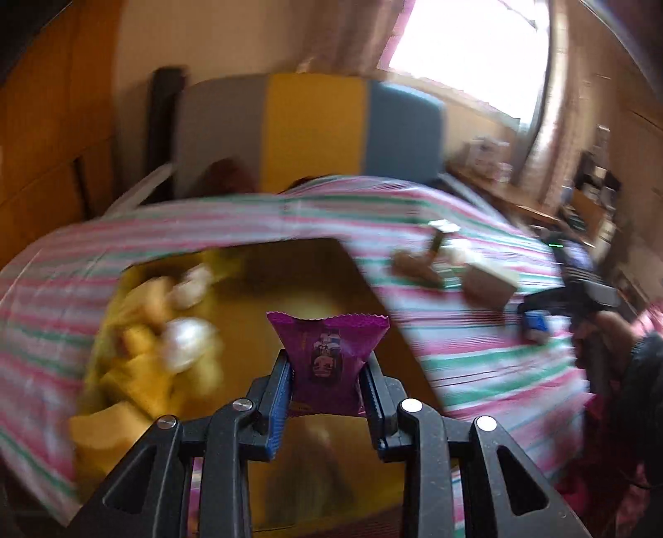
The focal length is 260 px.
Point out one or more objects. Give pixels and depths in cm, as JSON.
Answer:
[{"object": "purple snack packet", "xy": [327, 355], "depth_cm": 9.8}, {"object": "yellow box", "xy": [298, 282], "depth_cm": 31.7}]

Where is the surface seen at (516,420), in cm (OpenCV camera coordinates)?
(20.7, 14.5, 19.1)

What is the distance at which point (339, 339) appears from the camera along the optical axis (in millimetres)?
97

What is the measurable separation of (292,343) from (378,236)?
365 mm

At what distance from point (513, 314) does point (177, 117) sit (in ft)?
3.88

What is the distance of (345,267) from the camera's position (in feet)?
0.99

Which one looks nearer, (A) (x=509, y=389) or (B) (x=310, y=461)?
(B) (x=310, y=461)

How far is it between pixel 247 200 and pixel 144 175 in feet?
2.60

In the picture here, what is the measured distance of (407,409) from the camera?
72 mm

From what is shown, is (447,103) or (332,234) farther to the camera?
(447,103)

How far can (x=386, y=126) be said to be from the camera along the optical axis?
82.7 centimetres

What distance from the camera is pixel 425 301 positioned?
322 millimetres

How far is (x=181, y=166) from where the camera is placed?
0.80 m

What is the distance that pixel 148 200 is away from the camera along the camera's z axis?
683mm

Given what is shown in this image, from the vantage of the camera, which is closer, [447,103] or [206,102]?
[206,102]

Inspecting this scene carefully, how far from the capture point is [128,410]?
118 mm

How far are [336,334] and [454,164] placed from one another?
144.2 centimetres

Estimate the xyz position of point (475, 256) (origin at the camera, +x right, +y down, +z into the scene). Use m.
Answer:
(0.232, -0.048, 0.344)
